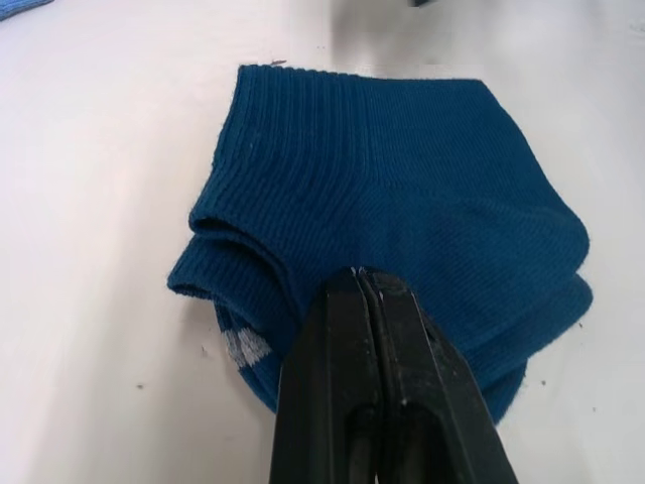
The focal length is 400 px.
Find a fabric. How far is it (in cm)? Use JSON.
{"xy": [413, 180], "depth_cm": 11.2}
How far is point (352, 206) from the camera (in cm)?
10.4
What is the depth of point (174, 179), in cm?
12.0
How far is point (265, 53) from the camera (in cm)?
15.1
